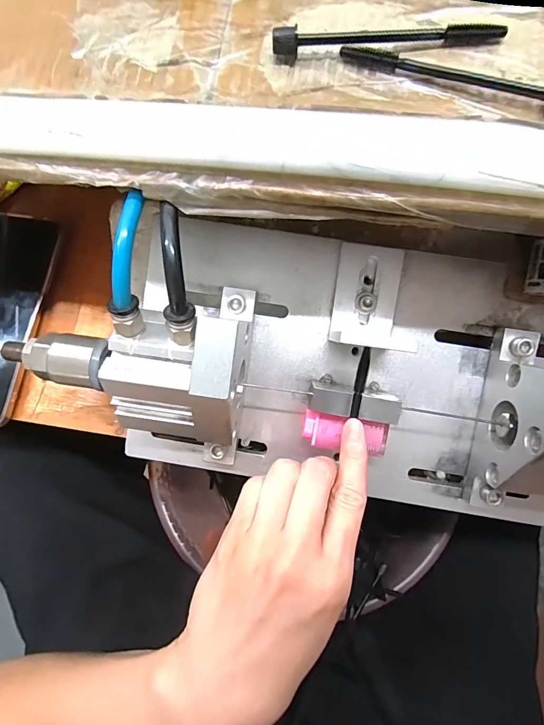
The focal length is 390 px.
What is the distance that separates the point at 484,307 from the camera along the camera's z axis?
0.240 metres

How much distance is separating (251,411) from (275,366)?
3.3cm

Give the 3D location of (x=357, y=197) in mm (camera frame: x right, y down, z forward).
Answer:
(35, -68, 163)

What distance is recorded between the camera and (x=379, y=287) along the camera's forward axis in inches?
9.34

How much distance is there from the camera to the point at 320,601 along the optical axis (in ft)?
0.547

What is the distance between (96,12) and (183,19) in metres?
0.047

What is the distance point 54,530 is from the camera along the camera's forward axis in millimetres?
353

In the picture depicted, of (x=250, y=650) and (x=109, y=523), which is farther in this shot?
(x=109, y=523)

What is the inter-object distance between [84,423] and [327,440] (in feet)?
0.591

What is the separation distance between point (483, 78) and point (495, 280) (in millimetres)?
109

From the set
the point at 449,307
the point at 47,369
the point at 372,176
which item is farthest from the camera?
the point at 449,307

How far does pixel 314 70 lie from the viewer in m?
0.178

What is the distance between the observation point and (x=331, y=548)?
181 mm

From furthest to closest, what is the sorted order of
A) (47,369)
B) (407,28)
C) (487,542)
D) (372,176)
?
(487,542) > (47,369) > (407,28) > (372,176)

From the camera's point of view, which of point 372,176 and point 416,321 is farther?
point 416,321

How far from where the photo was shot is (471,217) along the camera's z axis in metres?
0.163

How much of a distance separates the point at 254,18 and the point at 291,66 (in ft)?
0.106

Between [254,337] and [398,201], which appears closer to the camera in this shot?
[398,201]

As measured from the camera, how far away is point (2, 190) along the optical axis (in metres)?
0.329

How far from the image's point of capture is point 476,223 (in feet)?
0.540

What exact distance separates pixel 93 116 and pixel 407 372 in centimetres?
21.0

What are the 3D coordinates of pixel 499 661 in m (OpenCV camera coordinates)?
(0.213, 0.279, 0.368)

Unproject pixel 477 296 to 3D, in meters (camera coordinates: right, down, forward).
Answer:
(0.125, -0.040, 0.240)
